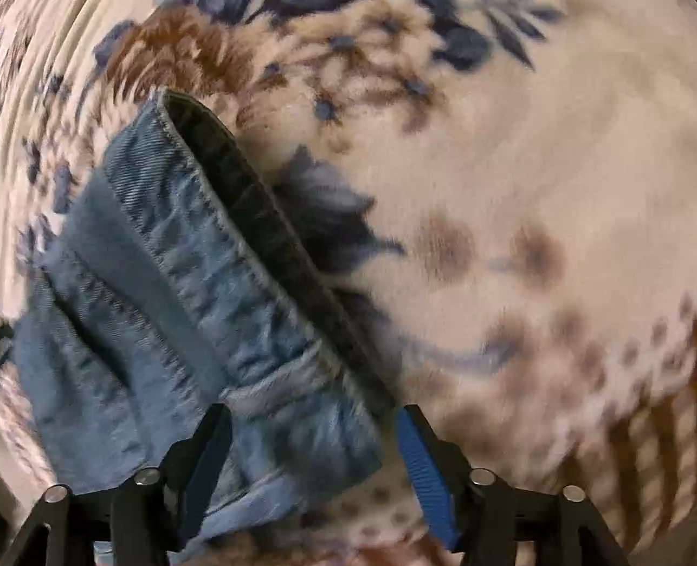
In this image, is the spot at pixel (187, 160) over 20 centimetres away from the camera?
Nope
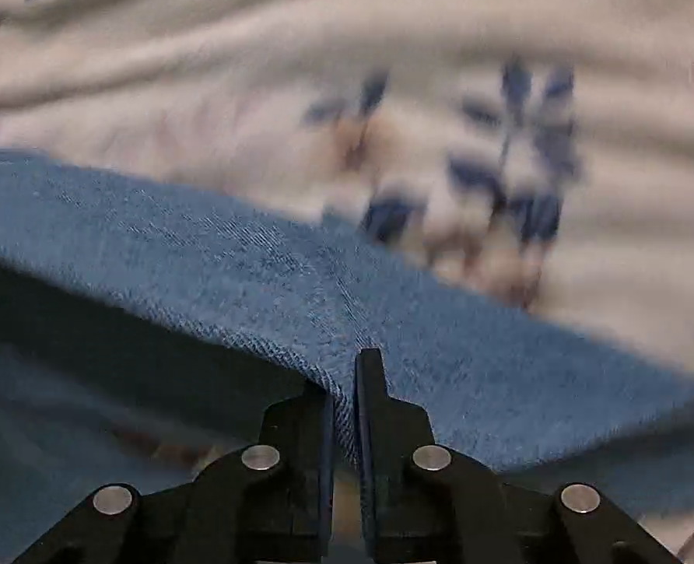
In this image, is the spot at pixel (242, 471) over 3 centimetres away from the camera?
Yep
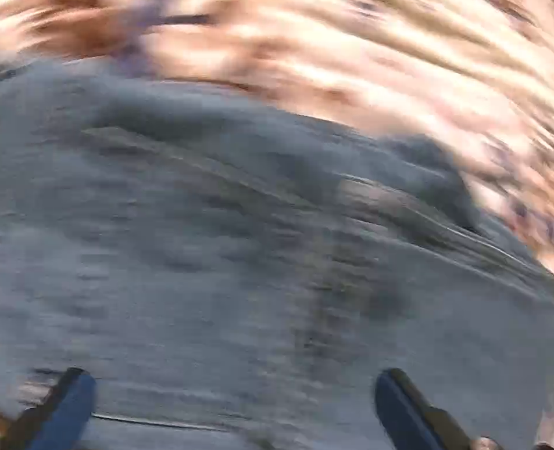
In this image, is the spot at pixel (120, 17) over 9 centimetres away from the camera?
Yep
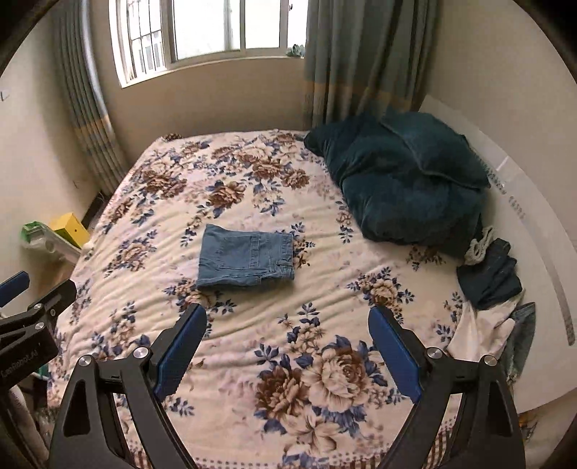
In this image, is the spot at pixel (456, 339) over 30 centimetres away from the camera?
Yep
